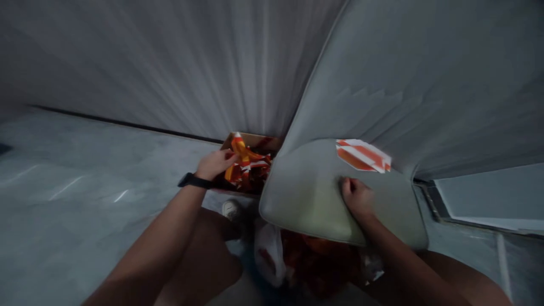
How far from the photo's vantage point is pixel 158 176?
33.31 inches

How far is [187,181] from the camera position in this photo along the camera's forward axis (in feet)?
0.987

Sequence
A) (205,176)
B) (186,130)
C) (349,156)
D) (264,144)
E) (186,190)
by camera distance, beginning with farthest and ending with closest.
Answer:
(186,130), (264,144), (349,156), (205,176), (186,190)

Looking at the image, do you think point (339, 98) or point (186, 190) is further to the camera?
point (339, 98)

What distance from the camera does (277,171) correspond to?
0.431m

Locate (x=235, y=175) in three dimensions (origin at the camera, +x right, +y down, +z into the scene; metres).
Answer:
(-0.176, 0.151, 0.664)

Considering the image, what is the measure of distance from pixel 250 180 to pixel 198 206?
1.334 ft

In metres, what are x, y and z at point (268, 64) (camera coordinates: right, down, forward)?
(-0.006, -0.356, 0.404)

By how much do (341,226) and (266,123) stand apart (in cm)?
59.7

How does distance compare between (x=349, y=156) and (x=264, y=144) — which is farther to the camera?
(x=264, y=144)

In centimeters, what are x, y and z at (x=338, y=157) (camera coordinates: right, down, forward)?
(24.3, 2.1, 47.3)

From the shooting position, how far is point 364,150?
0.471 metres

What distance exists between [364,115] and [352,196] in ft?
1.038

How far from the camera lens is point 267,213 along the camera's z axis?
1.195 ft

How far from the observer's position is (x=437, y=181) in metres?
0.887

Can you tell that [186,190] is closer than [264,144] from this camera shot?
Yes

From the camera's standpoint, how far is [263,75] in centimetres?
43.9

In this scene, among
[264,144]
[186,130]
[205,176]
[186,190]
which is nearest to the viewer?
[186,190]

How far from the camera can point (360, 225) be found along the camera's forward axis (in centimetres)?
33.9

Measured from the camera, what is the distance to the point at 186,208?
0.271 m

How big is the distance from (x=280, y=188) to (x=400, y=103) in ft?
1.465

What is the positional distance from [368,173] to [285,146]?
30.4 centimetres

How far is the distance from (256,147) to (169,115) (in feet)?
1.958
